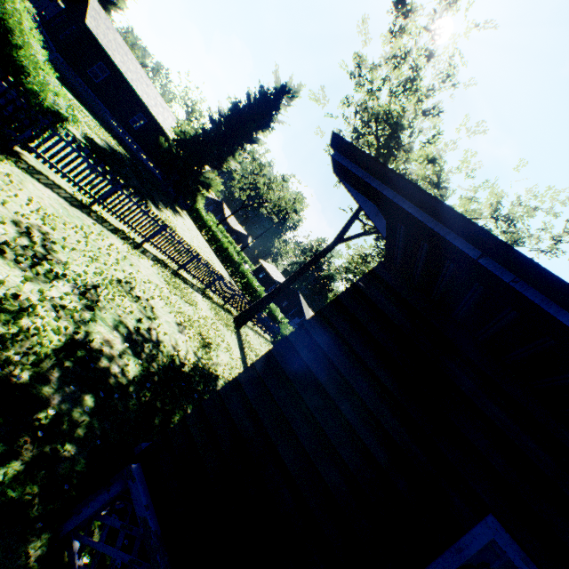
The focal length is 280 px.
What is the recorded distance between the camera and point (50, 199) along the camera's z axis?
25.4ft

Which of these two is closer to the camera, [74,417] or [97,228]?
[74,417]

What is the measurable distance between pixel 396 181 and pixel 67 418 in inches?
193

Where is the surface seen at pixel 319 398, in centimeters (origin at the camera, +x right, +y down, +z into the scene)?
(34, 111, 275)

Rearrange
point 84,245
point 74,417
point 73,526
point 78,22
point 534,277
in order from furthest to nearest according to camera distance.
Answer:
point 78,22 → point 84,245 → point 74,417 → point 73,526 → point 534,277

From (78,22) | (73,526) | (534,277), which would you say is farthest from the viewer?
(78,22)

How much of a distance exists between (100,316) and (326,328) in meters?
5.38

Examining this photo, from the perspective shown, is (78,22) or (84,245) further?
(78,22)

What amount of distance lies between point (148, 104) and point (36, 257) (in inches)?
1236

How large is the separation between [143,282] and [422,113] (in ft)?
53.6

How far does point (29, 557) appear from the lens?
260cm

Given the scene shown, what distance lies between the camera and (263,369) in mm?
3031

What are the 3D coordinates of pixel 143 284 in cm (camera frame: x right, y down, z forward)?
(-454, 1, 916)

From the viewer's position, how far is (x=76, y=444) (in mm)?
3734

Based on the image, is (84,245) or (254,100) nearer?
(84,245)

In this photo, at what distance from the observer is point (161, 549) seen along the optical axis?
2.56m

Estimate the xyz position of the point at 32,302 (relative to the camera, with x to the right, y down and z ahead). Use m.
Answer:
(-4.19, 0.30, 4.73)

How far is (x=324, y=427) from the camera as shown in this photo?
2.64 meters

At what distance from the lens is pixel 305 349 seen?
299 cm

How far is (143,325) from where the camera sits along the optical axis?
746cm

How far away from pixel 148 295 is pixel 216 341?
11.5ft

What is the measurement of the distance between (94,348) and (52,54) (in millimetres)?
32252

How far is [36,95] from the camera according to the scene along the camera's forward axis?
7.47m
